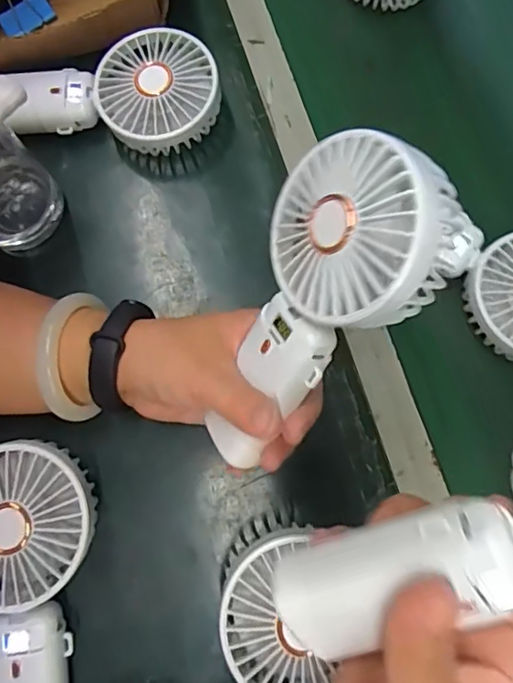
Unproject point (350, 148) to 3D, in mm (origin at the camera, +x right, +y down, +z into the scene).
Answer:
(43, -91, 240)

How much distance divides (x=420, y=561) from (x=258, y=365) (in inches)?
4.47

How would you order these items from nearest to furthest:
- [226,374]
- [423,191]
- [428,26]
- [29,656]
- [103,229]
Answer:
[423,191] → [226,374] → [29,656] → [103,229] → [428,26]

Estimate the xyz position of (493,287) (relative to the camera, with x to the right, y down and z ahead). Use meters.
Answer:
(0.158, -0.041, 0.372)

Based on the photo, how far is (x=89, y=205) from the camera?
0.391 metres

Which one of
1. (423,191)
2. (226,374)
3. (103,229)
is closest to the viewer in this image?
(423,191)

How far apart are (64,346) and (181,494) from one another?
0.418ft

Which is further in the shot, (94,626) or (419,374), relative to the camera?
(419,374)

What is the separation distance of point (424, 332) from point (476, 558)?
0.223 meters

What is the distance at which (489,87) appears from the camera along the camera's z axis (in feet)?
1.499

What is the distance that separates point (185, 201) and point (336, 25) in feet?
0.755

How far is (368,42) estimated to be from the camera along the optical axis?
451mm

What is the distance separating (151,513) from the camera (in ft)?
1.249

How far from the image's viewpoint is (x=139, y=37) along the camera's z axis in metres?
0.358

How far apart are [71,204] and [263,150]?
14.9 centimetres

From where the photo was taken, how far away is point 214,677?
0.376 m

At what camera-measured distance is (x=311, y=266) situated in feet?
0.824

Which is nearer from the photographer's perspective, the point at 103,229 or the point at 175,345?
the point at 175,345

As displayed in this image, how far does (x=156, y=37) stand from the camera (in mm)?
358

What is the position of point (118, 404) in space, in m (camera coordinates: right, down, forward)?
(-0.083, 0.033, 0.338)

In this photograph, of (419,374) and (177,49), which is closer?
(177,49)

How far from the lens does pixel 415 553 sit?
0.699 feet

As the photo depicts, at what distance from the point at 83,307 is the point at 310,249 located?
15.6cm
